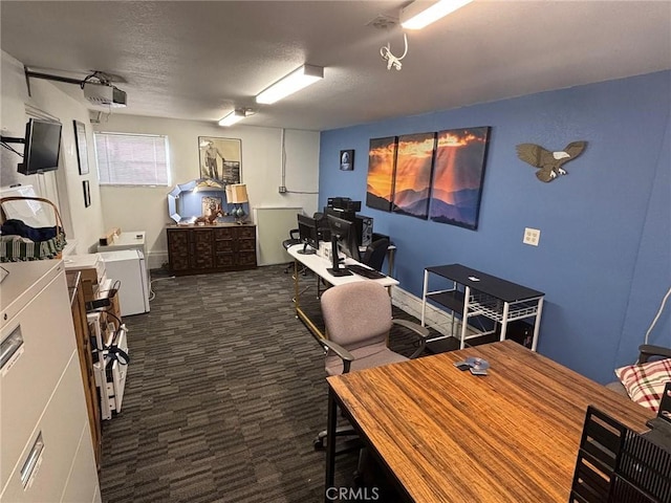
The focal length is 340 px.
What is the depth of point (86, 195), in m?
4.09
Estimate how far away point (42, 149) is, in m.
2.10
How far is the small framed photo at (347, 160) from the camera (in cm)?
544.5
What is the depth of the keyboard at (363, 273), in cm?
322.5
